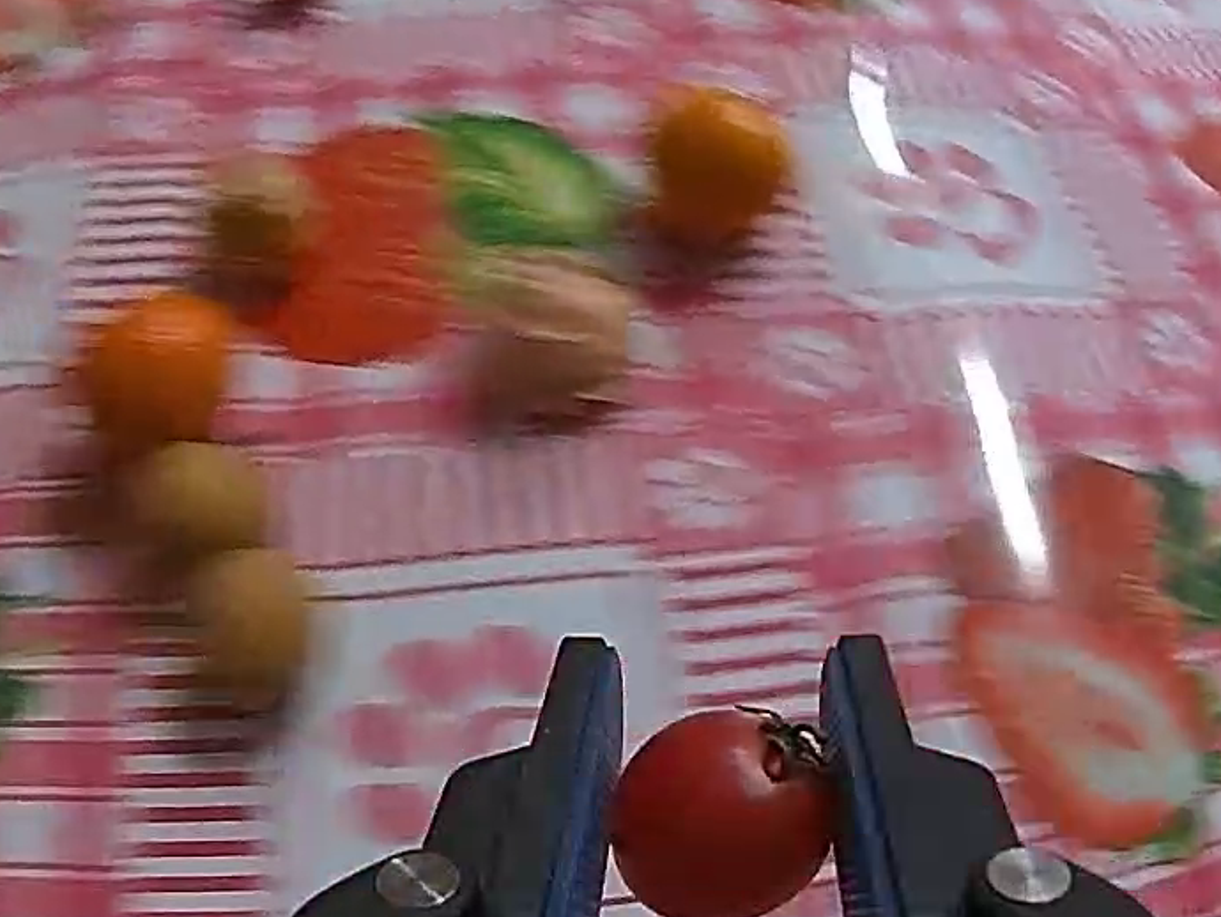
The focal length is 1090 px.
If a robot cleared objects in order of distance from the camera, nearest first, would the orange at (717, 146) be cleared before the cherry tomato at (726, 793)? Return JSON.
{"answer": "no"}
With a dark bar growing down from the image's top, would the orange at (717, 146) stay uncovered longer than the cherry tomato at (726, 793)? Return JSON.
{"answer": "no"}
